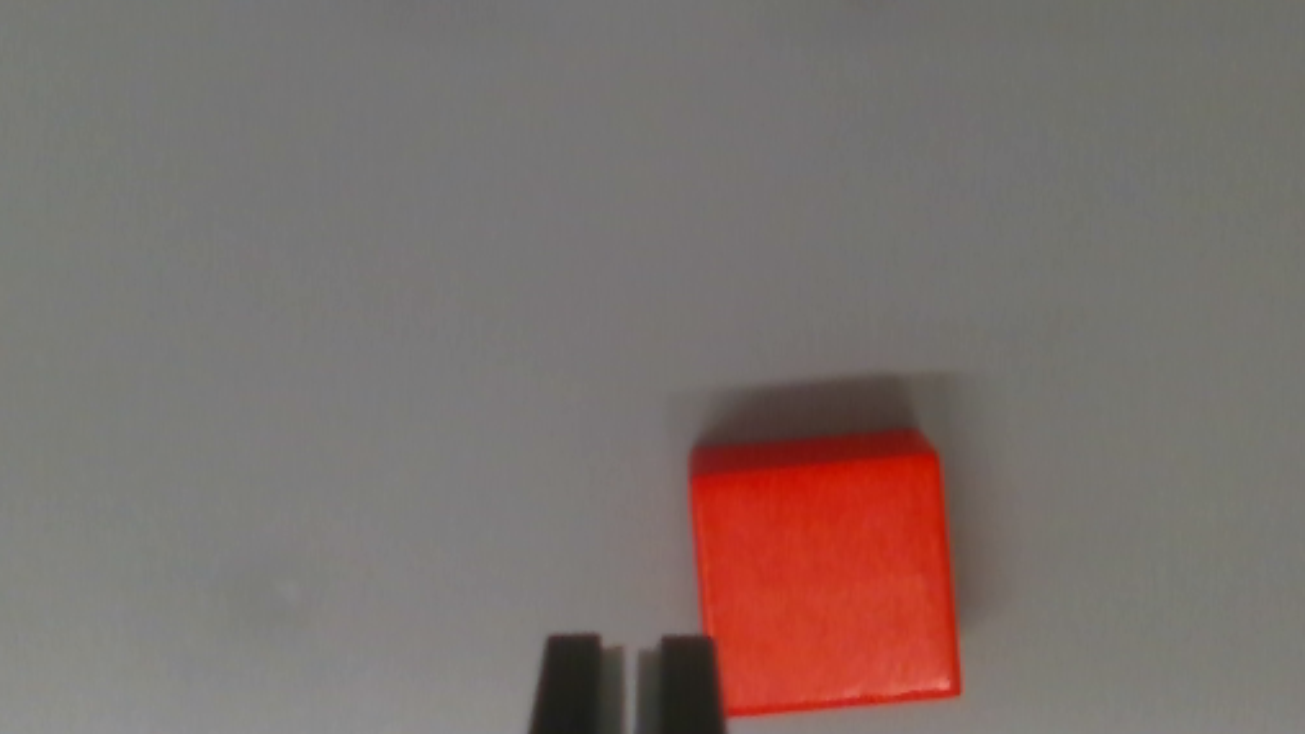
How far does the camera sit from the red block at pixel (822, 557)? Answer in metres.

0.283 metres

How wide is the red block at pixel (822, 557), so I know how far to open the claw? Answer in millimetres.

44 millimetres

